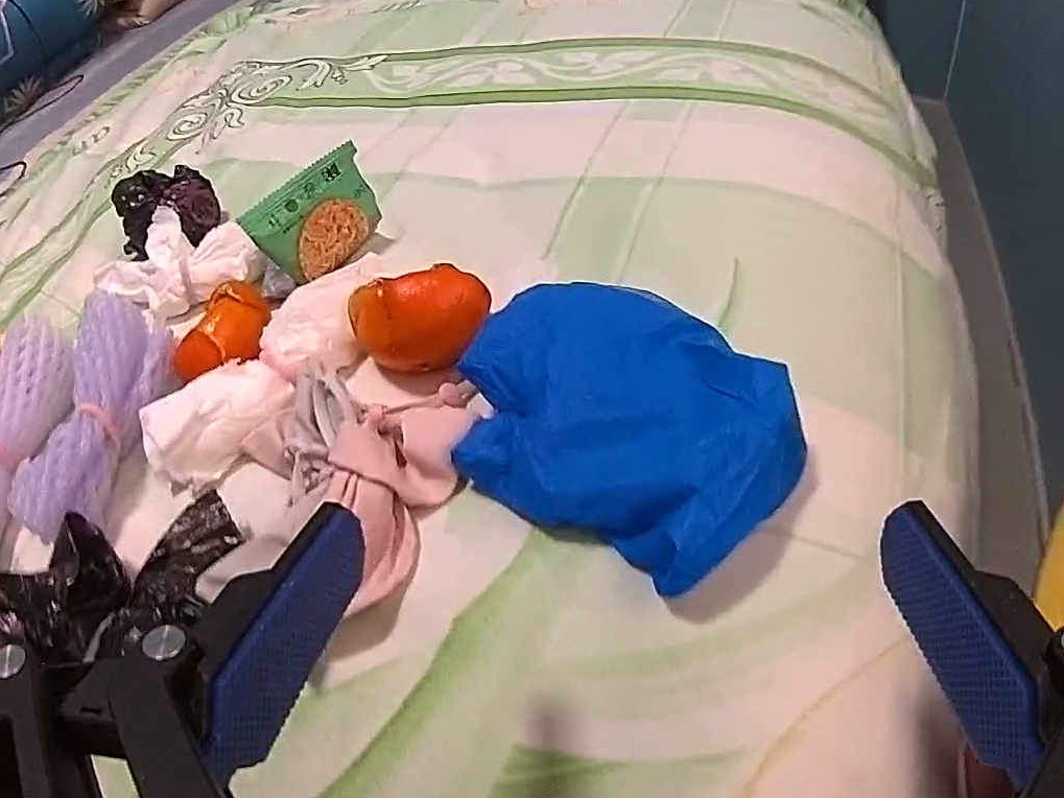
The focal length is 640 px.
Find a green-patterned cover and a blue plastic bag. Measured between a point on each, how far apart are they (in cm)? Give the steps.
Green-patterned cover: pixel (541, 778), depth ≈ 14.1 cm
Blue plastic bag: pixel (628, 425), depth ≈ 19.1 cm
Offset in the image plane ≈ 9.5 cm
Depth offset = 19.1 - 14.1 = 5.0 cm
Straight-line distance = √(offset in the image plane² + depth offset²) = √(9.5² + 5.0²) = 10.7 cm
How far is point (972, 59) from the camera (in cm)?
125.0
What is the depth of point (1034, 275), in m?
0.87
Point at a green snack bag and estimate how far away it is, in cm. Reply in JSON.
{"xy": [321, 217], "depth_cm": 29.7}
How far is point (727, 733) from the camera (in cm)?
14.9
